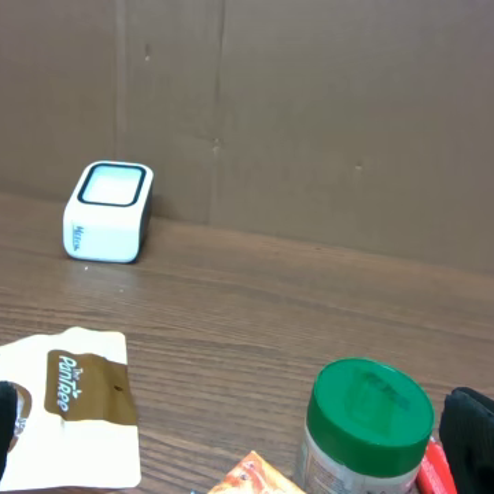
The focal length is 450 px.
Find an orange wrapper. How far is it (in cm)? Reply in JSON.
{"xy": [260, 472], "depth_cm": 26.2}
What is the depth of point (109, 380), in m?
0.339
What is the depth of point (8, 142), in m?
0.688
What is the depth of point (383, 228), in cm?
59.4
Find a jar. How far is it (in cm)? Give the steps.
Position in the image: (369, 406)
Edge pixels: (307, 420), (425, 443)
Apparent span = sqrt((425 - 307)^2 + (443 - 420)^2) = 120 px
True span: about 6.1 cm
Depth = focal length * true span / apparent span = 450 * 6.1 / 120 = 22.9 cm
